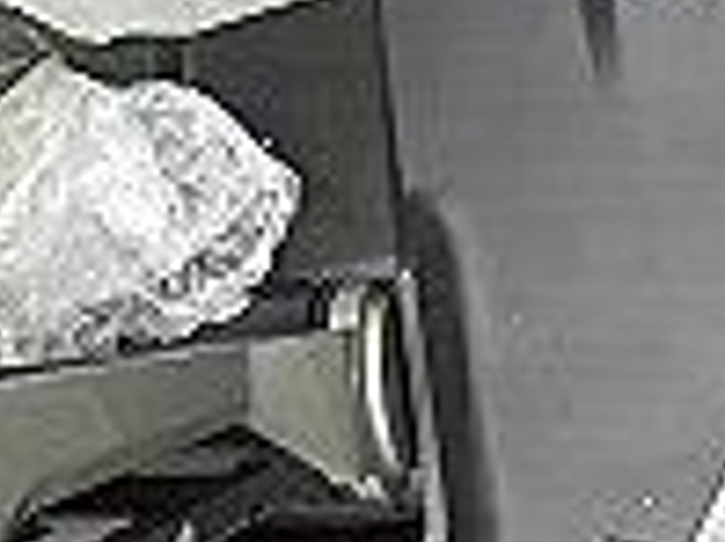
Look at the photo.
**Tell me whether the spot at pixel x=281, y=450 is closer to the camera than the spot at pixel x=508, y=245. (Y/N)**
Y.

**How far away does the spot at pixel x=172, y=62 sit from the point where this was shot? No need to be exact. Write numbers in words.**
Fifty-four centimetres.

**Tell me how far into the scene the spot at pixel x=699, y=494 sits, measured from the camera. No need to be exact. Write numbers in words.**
Thirty-six centimetres.

